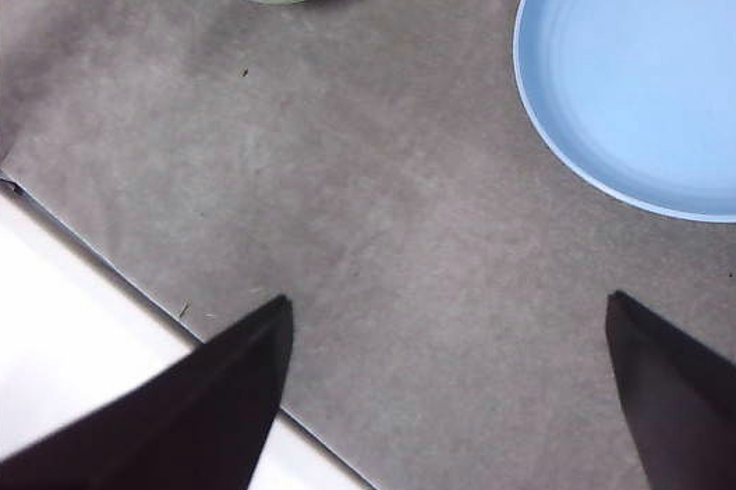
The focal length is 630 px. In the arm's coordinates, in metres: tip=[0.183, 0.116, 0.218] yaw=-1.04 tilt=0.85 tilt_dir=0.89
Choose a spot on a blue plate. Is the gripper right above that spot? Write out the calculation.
Blue plate: pixel (699, 25)
Spot straight below the gripper: (602, 386)
Offset right in the picture ≈ 0.065 m
Offset up in the picture ≈ 0.176 m
Picture right, in the arm's axes = (cos(yaw), sin(yaw)) = (cos(-1.04), sin(-1.04)) = (0.506, -0.862)
Picture up, in the arm's axes = (-sin(yaw), cos(yaw)) = (0.862, 0.506)
Move = offset right × picture right + offset up × picture up = 0.065 × (0.506, -0.862) + 0.176 × (0.862, 0.506) = (0.185, 0.033) m
Target = tip + move = (0.183, 0.116) + (0.185, 0.033) = (0.368, 0.149) m
Distance to move = √(0.185² + 0.033²) = 0.188 m
Lined up (within 0.02 m)? 0.188 ≥ 0.02, so no
